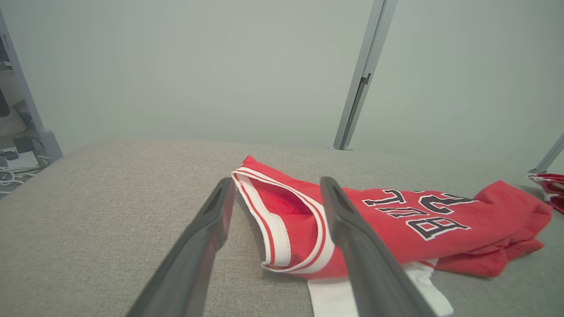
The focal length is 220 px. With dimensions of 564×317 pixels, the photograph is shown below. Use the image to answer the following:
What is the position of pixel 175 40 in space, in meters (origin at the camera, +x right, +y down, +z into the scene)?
(-0.292, -0.354, 0.578)

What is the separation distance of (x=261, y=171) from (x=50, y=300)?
0.224m

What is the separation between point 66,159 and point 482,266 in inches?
24.00

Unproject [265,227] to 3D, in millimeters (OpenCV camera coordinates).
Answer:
(-15, 54, 197)

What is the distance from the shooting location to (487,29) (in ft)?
2.088

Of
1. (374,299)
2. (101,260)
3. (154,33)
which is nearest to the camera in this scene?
(374,299)

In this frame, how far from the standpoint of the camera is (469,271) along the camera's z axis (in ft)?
0.739

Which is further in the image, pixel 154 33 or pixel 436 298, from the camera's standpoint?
pixel 154 33

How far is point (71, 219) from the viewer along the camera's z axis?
22.9cm

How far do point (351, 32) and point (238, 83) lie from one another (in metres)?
0.366

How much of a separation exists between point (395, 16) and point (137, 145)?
0.754m

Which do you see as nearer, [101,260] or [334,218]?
[334,218]

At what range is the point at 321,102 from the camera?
719 millimetres

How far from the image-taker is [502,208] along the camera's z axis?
246 mm

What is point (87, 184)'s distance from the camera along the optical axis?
28.3cm

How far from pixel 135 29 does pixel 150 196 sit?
54.1cm

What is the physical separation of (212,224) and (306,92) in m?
0.681

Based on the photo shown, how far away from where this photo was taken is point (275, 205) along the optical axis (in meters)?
0.242

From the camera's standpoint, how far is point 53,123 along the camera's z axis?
64.9 cm

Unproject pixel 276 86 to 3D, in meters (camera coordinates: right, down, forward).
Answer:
(-0.017, -0.259, 0.676)

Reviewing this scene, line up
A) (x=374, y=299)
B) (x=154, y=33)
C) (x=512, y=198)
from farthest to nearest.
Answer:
(x=154, y=33)
(x=512, y=198)
(x=374, y=299)

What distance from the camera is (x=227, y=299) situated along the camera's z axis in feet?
0.596

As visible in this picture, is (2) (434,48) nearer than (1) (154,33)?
No
